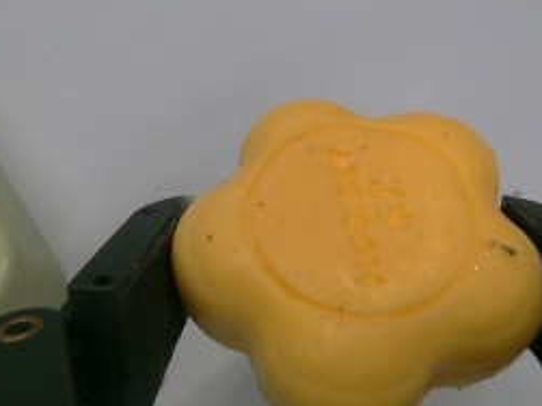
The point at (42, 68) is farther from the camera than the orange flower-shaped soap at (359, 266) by 0.160 metres.
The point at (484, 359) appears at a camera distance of 0.068 metres.
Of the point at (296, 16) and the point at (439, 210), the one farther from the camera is the point at (296, 16).
